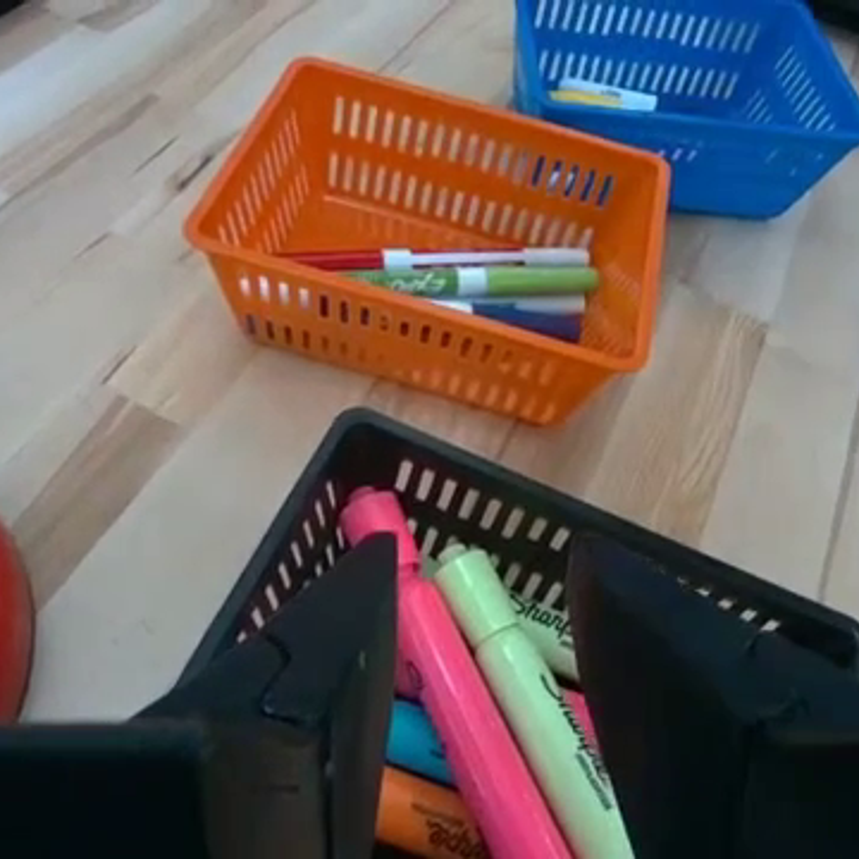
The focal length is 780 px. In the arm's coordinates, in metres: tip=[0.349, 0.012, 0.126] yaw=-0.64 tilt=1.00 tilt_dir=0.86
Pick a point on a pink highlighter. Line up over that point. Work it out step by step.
Pink highlighter: at (461, 693)
Going straight down, the gripper lands at: (412, 774)
Error right in the picture: about 0.011 m
Error up in the picture: about 0.016 m
Picture right, in the arm's axes = (cos(yaw), sin(yaw)) = (cos(-0.64), sin(-0.64)) = (0.802, -0.597)
Picture up, in the arm's axes = (-sin(yaw), cos(yaw)) = (0.597, 0.802)
Move = error right * picture right + error up * picture up = 0.011 * (0.802, -0.597) + 0.016 * (0.597, 0.802) = (0.018, 0.006) m
Goal = tip + move = (0.349, 0.012) + (0.018, 0.006) = (0.367, 0.018) m
Length of the move = sqrt(0.018^2 + 0.006^2) = 0.019 m
Already lined up (within 0.02 m)? 0.019 < 0.02, so yes
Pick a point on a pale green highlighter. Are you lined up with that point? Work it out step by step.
Pale green highlighter: at (545, 705)
Going straight down, the gripper lands at: (412, 774)
Error right in the picture: about 0.032 m
Error up in the picture: about 0.012 m
Picture right, in the arm's axes = (cos(yaw), sin(yaw)) = (cos(-0.64), sin(-0.64)) = (0.802, -0.597)
Picture up, in the arm's axes = (-sin(yaw), cos(yaw)) = (0.597, 0.802)
Move = error right * picture right + error up * picture up = 0.032 * (0.802, -0.597) + 0.012 * (0.597, 0.802) = (0.033, -0.009) m
Goal = tip + move = (0.349, 0.012) + (0.033, -0.009) = (0.382, 0.003) m
Length of the move = sqrt(0.033^2 + (-0.009)^2) = 0.034 m
Lined up (within 0.02 m)? 0.034 >= 0.02, so no
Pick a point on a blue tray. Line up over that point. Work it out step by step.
Blue tray: at (700, 96)
Going straight down, the gripper lands at: (412, 774)
Error right in the picture: about 0.155 m
Error up in the picture: about 0.347 m
Picture right, in the arm's axes = (cos(yaw), sin(yaw)) = (cos(-0.64), sin(-0.64)) = (0.802, -0.597)
Picture up, in the arm's axes = (-sin(yaw), cos(yaw)) = (0.597, 0.802)
Move = error right * picture right + error up * picture up = 0.155 * (0.802, -0.597) + 0.347 * (0.597, 0.802) = (0.331, 0.186) m
Goal = tip + move = (0.349, 0.012) + (0.331, 0.186) = (0.680, 0.198) m
Length of the move = sqrt(0.331^2 + 0.186^2) = 0.380 m
Already lined up (within 0.02 m)? 0.380 >= 0.02, so no
